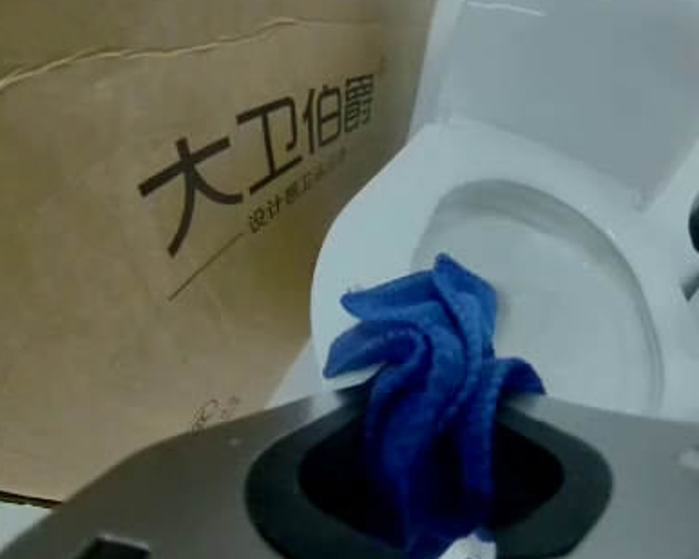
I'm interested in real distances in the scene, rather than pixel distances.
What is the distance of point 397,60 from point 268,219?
0.350 m

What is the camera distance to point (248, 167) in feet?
0.763

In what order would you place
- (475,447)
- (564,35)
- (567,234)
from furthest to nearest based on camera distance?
(567,234) > (564,35) > (475,447)

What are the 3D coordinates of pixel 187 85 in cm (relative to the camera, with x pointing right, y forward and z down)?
(-11.1, 14.6, -11.9)

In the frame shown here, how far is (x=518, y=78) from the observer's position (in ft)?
0.807

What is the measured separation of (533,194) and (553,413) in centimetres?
31.1

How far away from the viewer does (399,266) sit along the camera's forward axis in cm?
18.2

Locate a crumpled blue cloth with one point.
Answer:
(437,366)

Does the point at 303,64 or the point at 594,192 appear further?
the point at 594,192

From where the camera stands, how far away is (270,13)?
156 millimetres

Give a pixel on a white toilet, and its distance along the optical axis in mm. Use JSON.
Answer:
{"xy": [375, 210], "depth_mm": 209}

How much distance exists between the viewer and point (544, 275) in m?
0.348

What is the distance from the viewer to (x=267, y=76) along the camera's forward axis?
19.5 cm

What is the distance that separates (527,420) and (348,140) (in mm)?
384

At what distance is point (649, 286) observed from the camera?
0.597ft

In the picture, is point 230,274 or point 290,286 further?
point 290,286

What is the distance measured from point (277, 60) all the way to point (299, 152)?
102 millimetres

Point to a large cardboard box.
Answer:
(67, 203)

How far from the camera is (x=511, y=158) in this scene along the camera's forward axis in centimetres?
27.9

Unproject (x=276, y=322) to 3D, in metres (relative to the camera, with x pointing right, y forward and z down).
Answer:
(-0.104, 0.395, 0.062)
